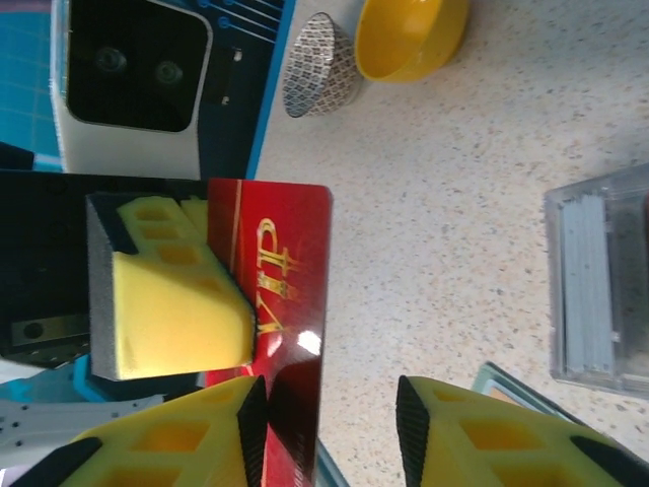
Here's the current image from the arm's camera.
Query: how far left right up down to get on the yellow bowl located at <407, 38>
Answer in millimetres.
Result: right by 73 mm / up by 85 mm
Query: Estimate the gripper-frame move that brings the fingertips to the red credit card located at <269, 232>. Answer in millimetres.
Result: left by 14 mm / up by 35 mm / forward by 15 mm
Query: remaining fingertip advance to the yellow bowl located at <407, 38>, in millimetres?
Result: 349 mm
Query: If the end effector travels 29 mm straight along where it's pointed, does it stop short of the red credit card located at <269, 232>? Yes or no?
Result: no
